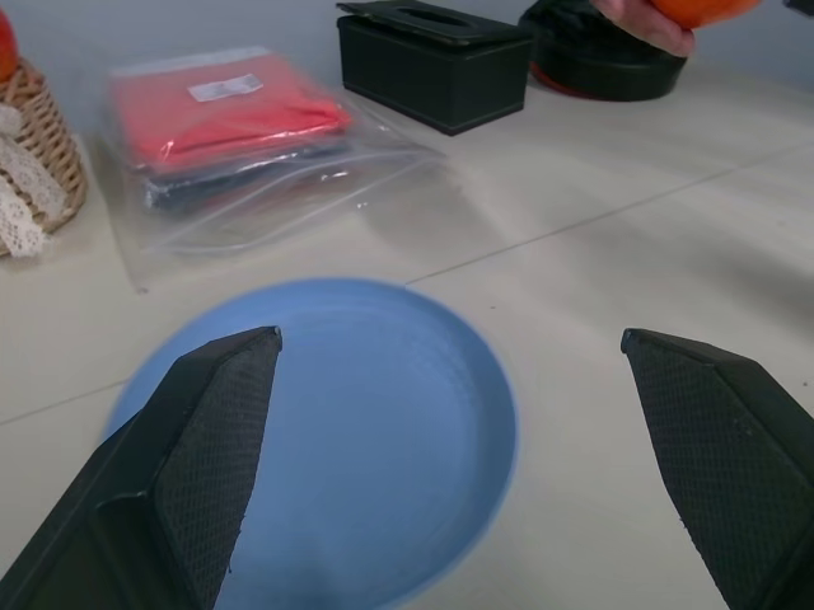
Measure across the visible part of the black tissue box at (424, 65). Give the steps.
True span: about 21.8 cm
Edges: (340, 44), (524, 91)
Apparent span = sqrt((524 - 340)^2 + (91 - 44)^2) = 190 px
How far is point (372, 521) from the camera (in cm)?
21.2
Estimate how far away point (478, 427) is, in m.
0.244
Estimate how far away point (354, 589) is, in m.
0.191
